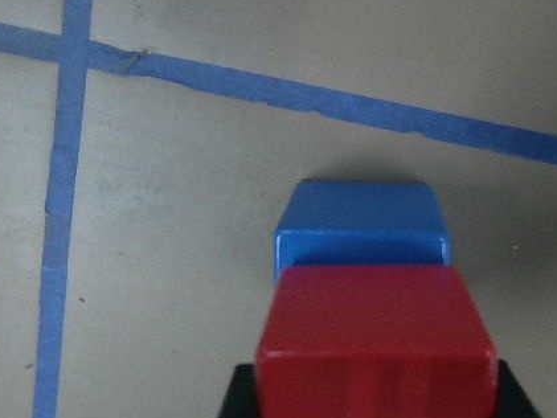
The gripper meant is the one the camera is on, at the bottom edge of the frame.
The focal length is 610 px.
> In the image, to point at the red block at (377, 355), up or down for the end effector?
Direction: up.
